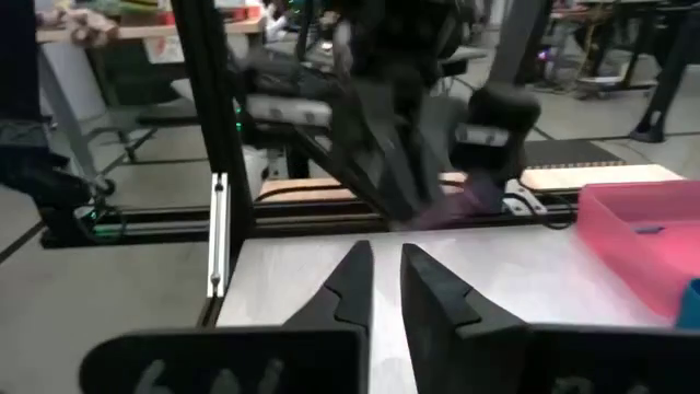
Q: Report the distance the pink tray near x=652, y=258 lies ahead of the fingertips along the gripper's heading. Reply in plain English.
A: Looking down the gripper's axis, the fingertips are behind the pink tray by 22.9 centimetres.
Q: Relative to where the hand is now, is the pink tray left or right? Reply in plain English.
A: To center on the pink tray, the arm must translate right.
